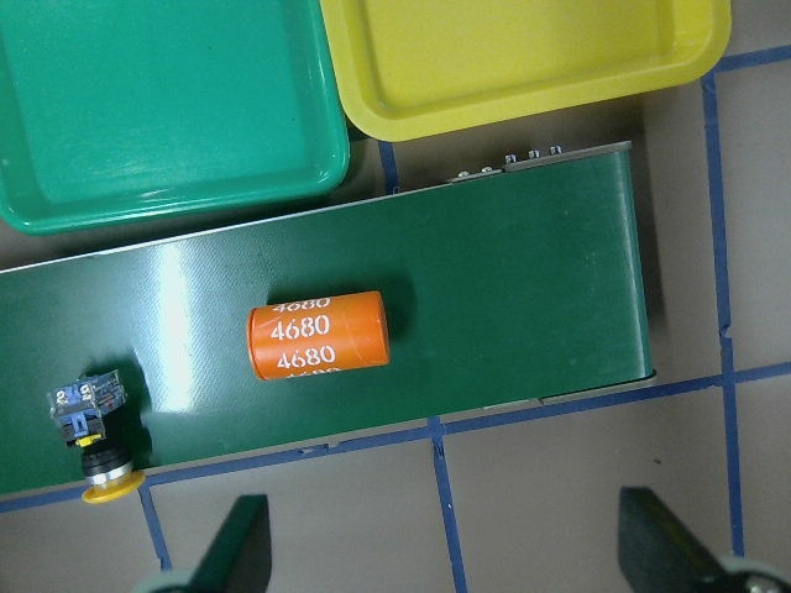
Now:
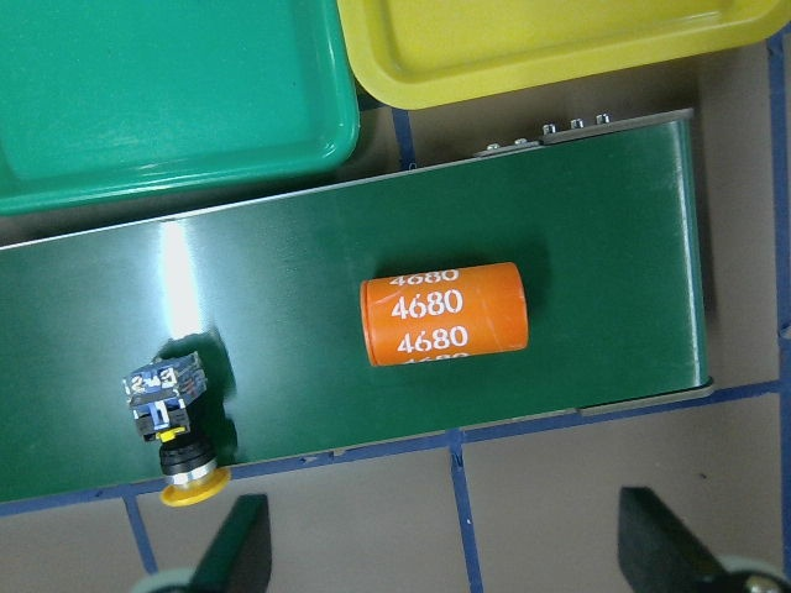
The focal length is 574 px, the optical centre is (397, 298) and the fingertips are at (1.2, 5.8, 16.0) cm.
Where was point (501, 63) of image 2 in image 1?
[469, 101]
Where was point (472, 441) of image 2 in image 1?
[452, 433]
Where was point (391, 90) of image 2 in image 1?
[376, 125]
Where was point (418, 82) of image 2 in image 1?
[399, 118]
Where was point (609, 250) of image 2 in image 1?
[556, 263]
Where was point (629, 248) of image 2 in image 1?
[575, 262]
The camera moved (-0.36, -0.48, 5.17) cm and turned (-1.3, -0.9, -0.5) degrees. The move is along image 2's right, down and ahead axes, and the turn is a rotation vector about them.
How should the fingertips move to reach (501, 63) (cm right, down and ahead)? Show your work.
Same point in image 1: (469, 101)
Lens distortion: small
Corrected for the turn = (469, 101) rotated by (1.3, 0.9, 0.5) degrees = (481, 87)
Parallax in y = 87 - 63 = 24 px
Pixels from centre = 87 - 298 = -211 px
Depth = (focal length * move down - pixels from centre * move ahead) / parallax = (574 * (-0.48) - (-211) * 5.17) / 24 = (-275.52 - (-1090.87)) / 24 = 815.35 / 24 = 34.0 cm
Right of the camera = (x - centre x) * depth / focal length = (501 - 397) * 34.0 / 574 = 6.2 cm
Down from the camera = (y - centre y) * depth / focal length = (63 - 298) * 34.0 / 574 = -13.9 cm
Offset = (right, down, depth) - fingertips = (6.2, -13.9, 34.0) - (1.2, 5.8, 16.0) = (5.0, -19.7, 18.0) cm
If I closed now, would that point be between the fingertips? no
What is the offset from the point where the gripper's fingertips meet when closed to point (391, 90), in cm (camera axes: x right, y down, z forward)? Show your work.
Same point in image 1: (376, 125)
Lens distortion: small
Corrected for the turn = (376, 125) rotated by (1.3, 0.9, 0.5) degrees = (386, 111)
Parallax in y = 111 - 90 = 21 px
Pixels from centre = 111 - 298 = -187 px
Depth = (focal length * move down - pixels from centre * move ahead) / parallax = (574 * (-0.48) - (-187) * 5.17) / 21 = (-275.52 - (-966.79)) / 21 = 691.27 / 21 = 32.9 cm
Right of the camera = (x - centre x) * depth / focal length = (391 - 397) * 32.9 / 574 = -0.3 cm
Down from the camera = (y - centre y) * depth / focal length = (90 - 298) * 32.9 / 574 = -11.9 cm
Offset = (right, down, depth) - fingertips = (-0.3, -11.9, 32.9) - (1.2, 5.8, 16.0) = (-1.5, -17.7, 16.9) cm
If I closed now, would that point be between the fingertips? no
